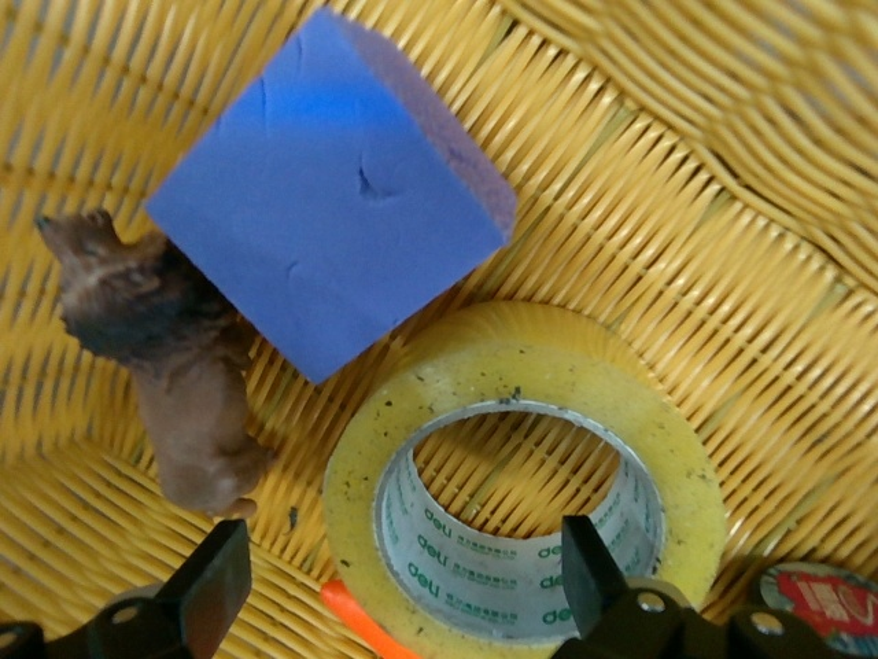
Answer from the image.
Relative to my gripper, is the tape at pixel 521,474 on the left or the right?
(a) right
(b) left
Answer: (a)
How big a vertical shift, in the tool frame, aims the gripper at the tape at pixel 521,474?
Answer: up 0.3cm
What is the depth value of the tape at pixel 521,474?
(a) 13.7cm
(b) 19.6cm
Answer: (b)
